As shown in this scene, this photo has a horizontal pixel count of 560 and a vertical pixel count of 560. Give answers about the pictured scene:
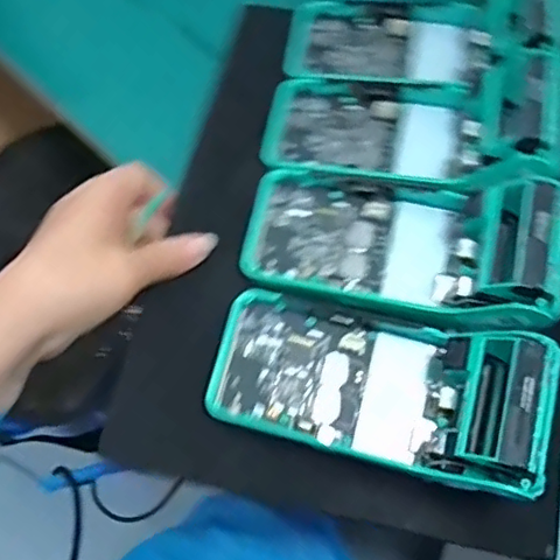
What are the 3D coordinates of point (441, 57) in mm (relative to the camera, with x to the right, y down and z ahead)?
(112, -154, 468)

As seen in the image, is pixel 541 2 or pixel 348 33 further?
pixel 348 33

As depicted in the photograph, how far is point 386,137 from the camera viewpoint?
0.440m

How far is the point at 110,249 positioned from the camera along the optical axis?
1.200 feet

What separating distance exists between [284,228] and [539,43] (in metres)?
0.189

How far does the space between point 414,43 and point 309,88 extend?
0.086m

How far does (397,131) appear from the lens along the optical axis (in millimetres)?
441

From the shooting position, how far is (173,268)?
39.1 cm

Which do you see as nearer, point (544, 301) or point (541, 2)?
point (544, 301)

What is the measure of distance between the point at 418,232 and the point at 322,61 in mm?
153

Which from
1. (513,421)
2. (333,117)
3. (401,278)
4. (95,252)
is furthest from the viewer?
(333,117)

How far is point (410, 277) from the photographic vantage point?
0.398 meters

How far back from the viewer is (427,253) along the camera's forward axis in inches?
15.77

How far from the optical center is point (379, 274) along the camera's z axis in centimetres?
39.8

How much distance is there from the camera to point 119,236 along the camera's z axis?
0.373 meters

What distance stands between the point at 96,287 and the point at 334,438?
152mm

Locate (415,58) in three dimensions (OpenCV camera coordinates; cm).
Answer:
(9.5, -15.4, 47.1)

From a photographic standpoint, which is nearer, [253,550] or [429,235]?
[429,235]

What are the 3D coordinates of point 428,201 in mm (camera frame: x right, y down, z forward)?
(90, -48, 409)

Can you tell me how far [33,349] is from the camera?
35.2 cm

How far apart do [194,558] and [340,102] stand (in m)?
0.312

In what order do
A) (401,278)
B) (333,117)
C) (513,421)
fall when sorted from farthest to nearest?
(333,117), (401,278), (513,421)

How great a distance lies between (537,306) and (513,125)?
0.368 ft
